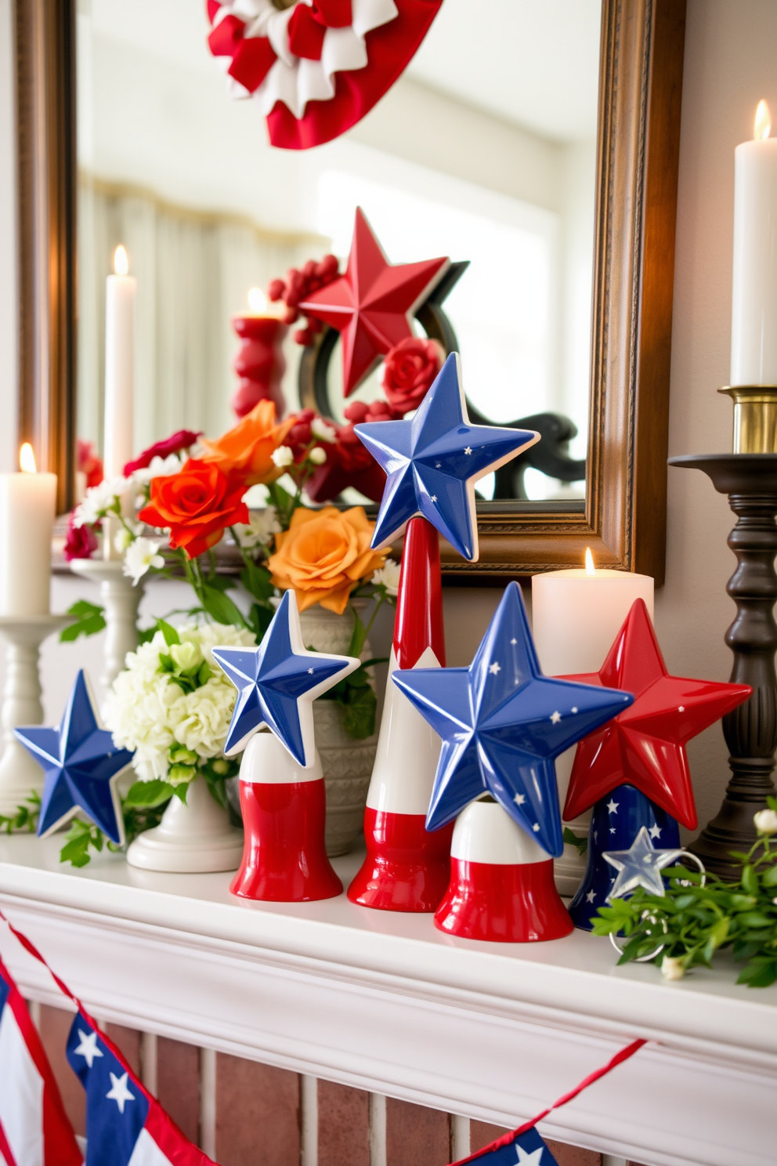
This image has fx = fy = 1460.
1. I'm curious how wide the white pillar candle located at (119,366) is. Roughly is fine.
That'd be about 0.02 meters.
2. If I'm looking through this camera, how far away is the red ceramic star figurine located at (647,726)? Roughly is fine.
I'd say 0.89 meters.
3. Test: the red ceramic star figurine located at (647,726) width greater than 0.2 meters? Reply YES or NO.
NO
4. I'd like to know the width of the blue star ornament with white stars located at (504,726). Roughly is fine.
About 0.16 meters, judging by the image.
